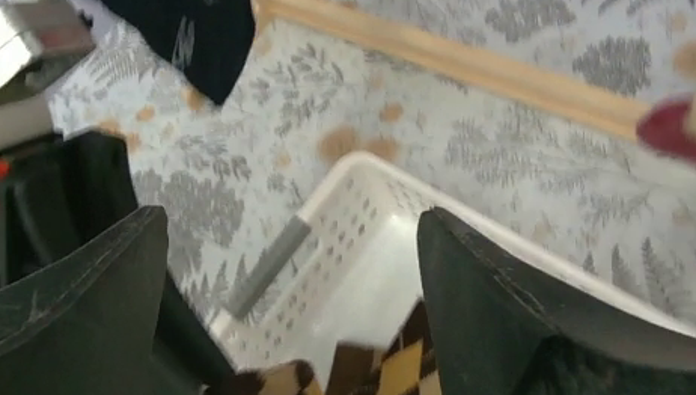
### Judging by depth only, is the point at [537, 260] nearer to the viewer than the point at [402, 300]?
Yep

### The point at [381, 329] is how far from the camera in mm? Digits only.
483

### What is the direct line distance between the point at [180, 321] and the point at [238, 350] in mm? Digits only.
191

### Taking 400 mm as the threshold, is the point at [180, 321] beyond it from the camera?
Nope

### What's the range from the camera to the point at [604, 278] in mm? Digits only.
452

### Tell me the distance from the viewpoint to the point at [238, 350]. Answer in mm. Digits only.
456

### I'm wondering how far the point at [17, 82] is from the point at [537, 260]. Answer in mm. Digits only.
290

